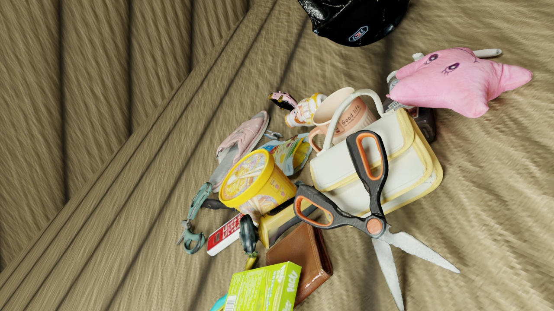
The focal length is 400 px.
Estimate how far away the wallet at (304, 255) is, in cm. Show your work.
Edge pixels: (266, 265), (315, 227)
Physical span across the view: about 9.1 cm
Span in the image = sqrt((315 - 266)^2 + (265 - 227)^2) = 62 px
Depth = focal length * physical span / span in the image = 400 * 9.1 / 62 = 58.7 cm
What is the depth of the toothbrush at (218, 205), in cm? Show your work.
Edge pixels: (201, 204), (235, 209)
Physical span across the view: about 8.1 cm
Span in the image = sqrt((235 - 201)^2 + (209 - 204)^2) = 34 px
Depth = focal length * physical span / span in the image = 400 * 8.1 / 34 = 95.3 cm
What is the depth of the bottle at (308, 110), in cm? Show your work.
Edge pixels: (324, 94), (292, 127)
Physical span across the view: about 10.1 cm
Span in the image = sqrt((324 - 292)^2 + (127 - 94)^2) = 46 px
Depth = focal length * physical span / span in the image = 400 * 10.1 / 46 = 87.8 cm
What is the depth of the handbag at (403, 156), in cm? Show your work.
Edge pixels: (333, 112), (431, 192)
Physical span across the view: about 17.8 cm
Span in the image = sqrt((431 - 333)^2 + (192 - 112)^2) = 127 px
Depth = focal length * physical span / span in the image = 400 * 17.8 / 127 = 56.1 cm
